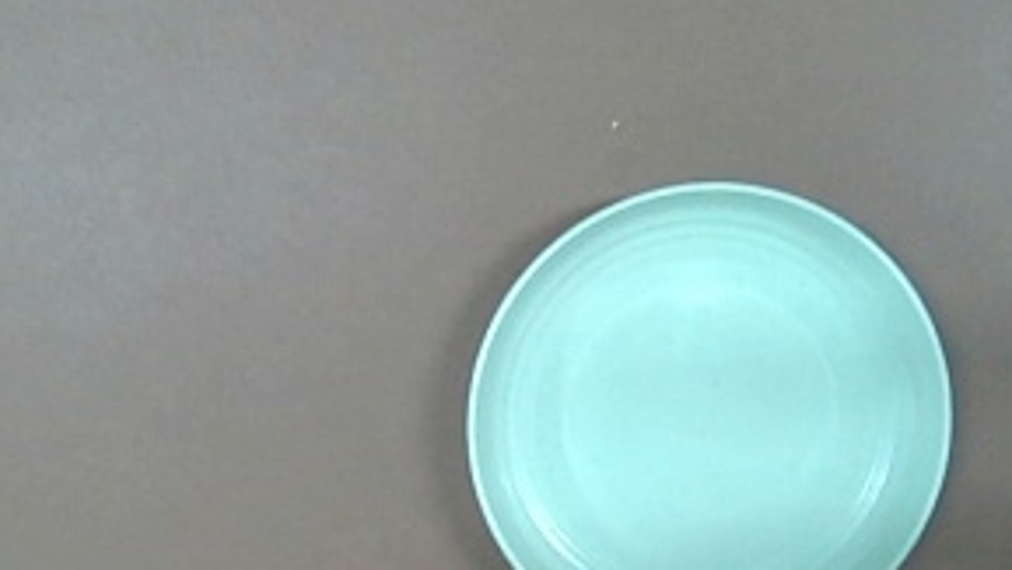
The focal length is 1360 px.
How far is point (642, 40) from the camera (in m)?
0.52
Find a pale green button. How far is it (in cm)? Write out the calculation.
Location: (712, 382)
Edges: (470, 421), (950, 421)
Size in the image = 950 - 470 = 480 px
True size ≈ 18.3 cm
Depth = focal length · true size / size in the image = 1360 · 18.3 / 480 = 51.9 cm
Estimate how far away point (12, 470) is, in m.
0.55
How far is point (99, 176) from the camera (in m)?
0.53
